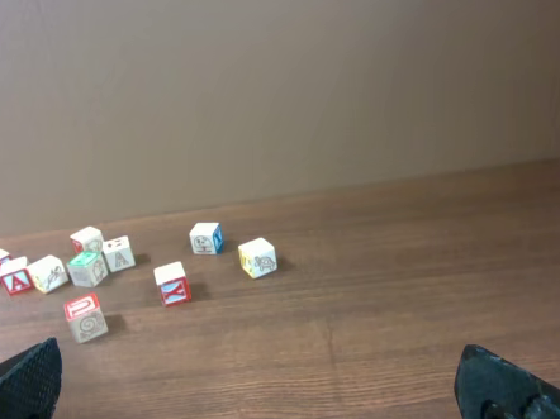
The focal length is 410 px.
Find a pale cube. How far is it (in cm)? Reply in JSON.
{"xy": [47, 270], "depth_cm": 47.8}
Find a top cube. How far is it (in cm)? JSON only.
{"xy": [207, 232], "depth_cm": 50.6}
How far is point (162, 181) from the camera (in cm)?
62.6
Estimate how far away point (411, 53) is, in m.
0.559
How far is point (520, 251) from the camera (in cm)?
43.2
